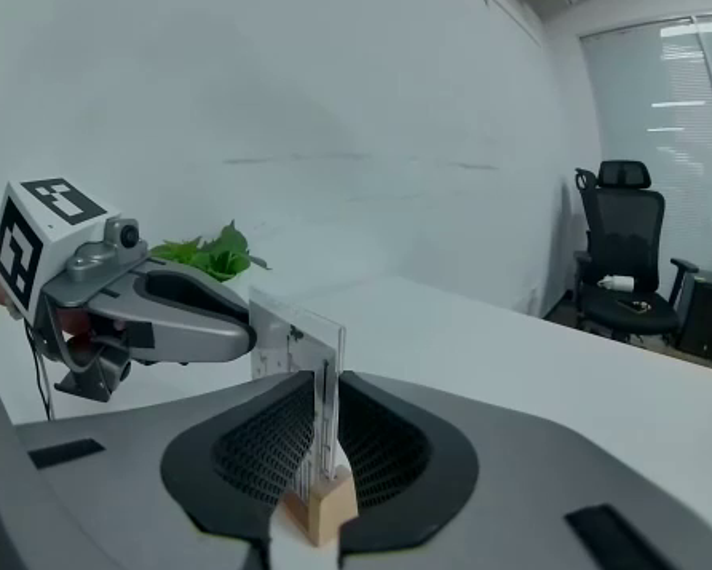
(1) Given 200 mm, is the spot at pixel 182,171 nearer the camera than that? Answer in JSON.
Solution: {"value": false}
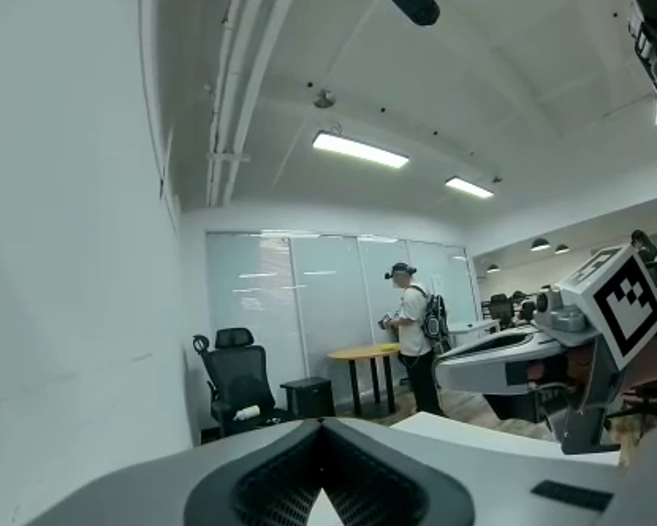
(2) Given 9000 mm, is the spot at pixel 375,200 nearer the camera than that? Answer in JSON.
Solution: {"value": true}
